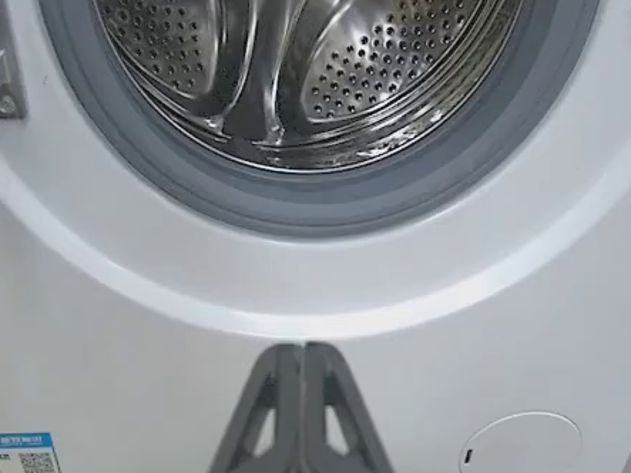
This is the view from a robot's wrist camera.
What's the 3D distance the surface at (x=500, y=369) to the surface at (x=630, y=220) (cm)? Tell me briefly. Roughly 15.6 centimeters in a straight line.
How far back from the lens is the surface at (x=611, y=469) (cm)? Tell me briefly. That's 64.7 centimeters.
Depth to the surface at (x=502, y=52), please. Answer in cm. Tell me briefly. Estimated at 48.8 centimeters.
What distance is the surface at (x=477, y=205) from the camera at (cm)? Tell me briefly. That's 51.3 centimeters.
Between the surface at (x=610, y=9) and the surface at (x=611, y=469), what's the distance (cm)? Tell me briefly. It comes to 42.6 centimeters.
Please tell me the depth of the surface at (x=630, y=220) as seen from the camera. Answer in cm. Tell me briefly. 50.5 centimeters from the camera.
